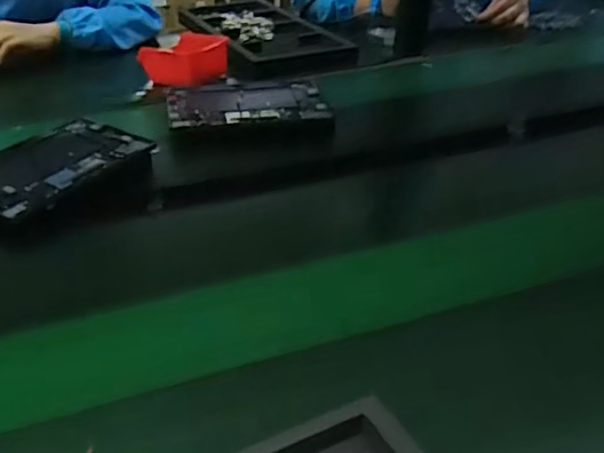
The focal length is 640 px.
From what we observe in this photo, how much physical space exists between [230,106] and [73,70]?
0.488 meters

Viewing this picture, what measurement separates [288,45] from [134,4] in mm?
337

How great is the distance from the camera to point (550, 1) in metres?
1.891

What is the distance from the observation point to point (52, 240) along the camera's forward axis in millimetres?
834

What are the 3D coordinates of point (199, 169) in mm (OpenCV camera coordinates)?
(-159, -88, 987)

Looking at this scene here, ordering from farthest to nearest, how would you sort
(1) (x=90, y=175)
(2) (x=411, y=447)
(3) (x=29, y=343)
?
(1) (x=90, y=175)
(3) (x=29, y=343)
(2) (x=411, y=447)

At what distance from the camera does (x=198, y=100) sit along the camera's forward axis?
1.046 m

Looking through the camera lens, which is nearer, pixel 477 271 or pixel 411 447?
pixel 411 447

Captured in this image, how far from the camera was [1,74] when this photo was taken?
1.239 metres

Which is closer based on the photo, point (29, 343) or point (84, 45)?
point (29, 343)

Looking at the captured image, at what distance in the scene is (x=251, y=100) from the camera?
105.3cm

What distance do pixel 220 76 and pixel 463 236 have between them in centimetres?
51.6

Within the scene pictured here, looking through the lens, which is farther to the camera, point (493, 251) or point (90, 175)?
point (493, 251)

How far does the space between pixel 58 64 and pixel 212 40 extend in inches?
14.51

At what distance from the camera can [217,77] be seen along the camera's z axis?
1.173 metres

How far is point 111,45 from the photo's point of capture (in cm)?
127.9

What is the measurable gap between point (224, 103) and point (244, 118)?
0.228ft

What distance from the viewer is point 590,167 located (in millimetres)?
948

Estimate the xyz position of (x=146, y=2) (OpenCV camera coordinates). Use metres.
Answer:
(-0.330, -0.476, 1.355)

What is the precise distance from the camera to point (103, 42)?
126.3 cm

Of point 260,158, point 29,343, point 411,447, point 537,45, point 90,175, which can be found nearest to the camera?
point 411,447

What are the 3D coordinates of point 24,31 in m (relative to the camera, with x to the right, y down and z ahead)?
(-0.527, -0.373, 1.179)

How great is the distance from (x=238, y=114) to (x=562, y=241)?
1.668ft
